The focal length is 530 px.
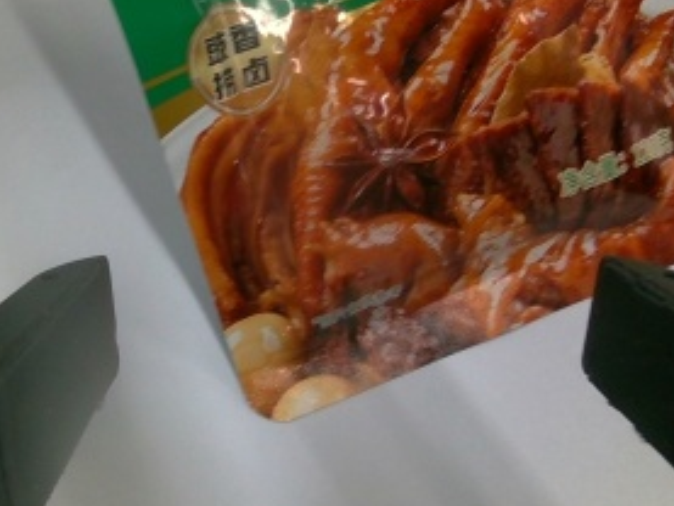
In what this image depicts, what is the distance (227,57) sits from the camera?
0.406 feet

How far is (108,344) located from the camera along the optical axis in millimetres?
84

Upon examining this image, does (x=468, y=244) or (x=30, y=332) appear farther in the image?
(x=468, y=244)

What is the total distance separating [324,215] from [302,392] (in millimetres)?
47

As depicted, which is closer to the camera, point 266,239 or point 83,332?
point 83,332

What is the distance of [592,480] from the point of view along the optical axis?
0.134 metres

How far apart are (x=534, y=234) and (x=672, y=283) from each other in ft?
0.239

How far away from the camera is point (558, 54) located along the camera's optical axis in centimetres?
14.4

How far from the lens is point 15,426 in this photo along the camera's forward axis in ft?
0.196

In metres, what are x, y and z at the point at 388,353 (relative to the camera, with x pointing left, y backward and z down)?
(-0.014, -0.145, 0.027)

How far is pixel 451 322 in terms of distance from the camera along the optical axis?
0.149 metres

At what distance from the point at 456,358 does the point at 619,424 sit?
43 millimetres

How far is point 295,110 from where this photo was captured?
0.426 ft

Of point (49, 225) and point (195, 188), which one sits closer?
point (195, 188)

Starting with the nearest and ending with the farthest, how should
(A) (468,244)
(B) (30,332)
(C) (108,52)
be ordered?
(B) (30,332), (A) (468,244), (C) (108,52)

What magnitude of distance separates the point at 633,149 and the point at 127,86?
0.559ft

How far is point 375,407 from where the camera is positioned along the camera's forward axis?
0.460 ft

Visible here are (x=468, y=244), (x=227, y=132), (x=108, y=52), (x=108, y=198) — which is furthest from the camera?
(x=108, y=52)

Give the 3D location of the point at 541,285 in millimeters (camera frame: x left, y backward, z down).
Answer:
(-57, -154, 9)

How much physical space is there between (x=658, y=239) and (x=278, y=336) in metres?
0.115

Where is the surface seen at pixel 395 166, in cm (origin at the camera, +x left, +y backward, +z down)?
(-1.5, -13.9, -2.2)

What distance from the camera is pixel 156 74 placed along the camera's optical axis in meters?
0.121

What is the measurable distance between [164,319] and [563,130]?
0.124 m
